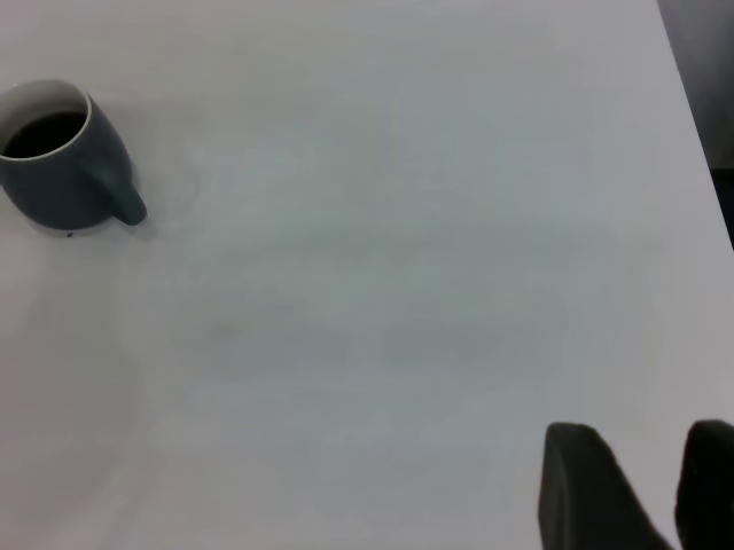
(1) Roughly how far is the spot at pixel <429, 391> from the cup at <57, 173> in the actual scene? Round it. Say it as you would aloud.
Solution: Thirty-one centimetres.
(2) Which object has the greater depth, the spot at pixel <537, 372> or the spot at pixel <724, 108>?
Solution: The spot at pixel <724, 108>.
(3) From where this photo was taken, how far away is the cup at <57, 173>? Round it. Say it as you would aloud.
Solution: Fifty centimetres.
